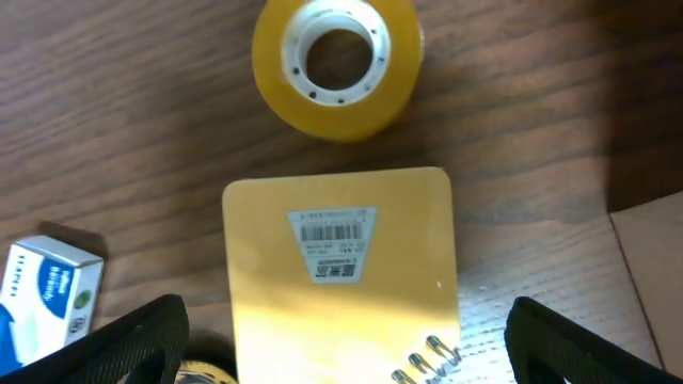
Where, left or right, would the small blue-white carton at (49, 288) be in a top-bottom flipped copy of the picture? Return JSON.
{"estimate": "left"}
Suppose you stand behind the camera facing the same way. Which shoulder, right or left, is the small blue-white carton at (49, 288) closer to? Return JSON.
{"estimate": "left"}
